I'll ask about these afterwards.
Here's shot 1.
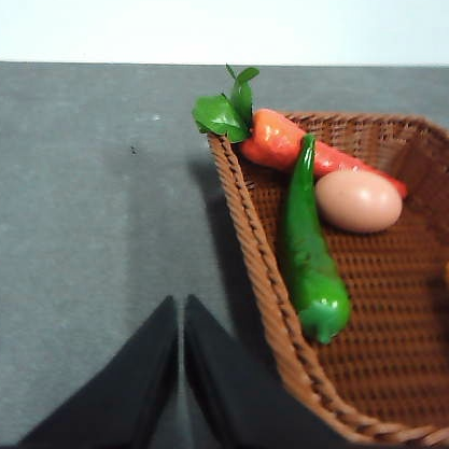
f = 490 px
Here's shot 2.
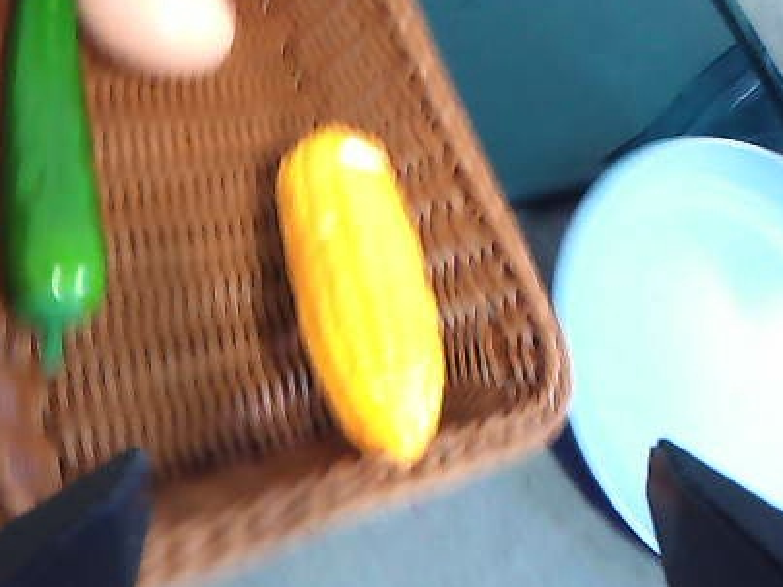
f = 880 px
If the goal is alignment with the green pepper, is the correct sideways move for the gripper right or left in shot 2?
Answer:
left
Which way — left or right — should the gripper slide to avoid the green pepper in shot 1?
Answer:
left
